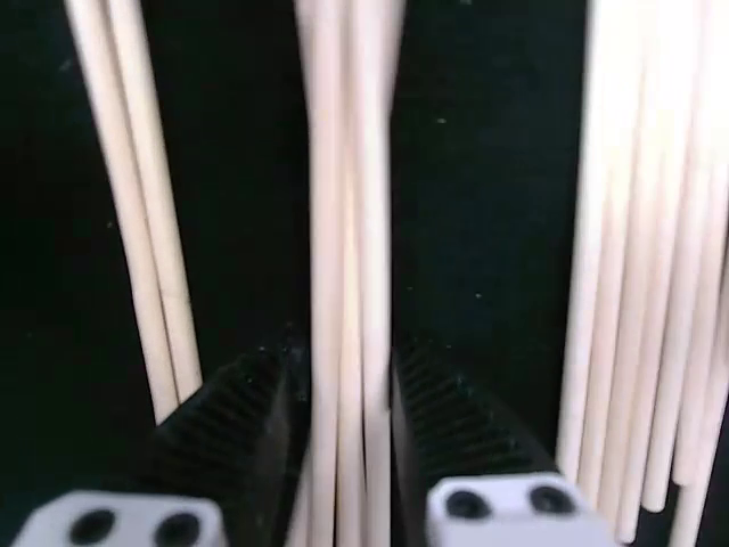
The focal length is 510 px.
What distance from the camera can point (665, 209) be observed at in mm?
114

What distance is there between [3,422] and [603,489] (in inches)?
6.00

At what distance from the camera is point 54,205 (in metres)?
0.112

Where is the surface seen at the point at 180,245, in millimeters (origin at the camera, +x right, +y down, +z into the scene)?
(-44, -6, 116)

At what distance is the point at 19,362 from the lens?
0.398 ft

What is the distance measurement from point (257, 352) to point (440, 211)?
0.052 meters

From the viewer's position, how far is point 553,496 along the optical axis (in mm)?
78

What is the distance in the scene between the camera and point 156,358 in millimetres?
122

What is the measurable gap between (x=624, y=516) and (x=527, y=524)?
0.083 meters

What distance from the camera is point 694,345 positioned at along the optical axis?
0.123 meters

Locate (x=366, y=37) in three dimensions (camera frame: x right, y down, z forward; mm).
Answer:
(-2, -48, 104)

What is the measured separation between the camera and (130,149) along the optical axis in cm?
10.9

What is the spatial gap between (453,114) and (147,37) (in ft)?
0.212

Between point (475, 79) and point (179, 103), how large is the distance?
0.063m

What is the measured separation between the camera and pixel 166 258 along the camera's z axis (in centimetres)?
11.6

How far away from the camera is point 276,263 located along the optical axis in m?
0.119

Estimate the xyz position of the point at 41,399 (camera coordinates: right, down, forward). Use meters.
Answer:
(-0.081, 0.030, 0.124)

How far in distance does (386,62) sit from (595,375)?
88mm
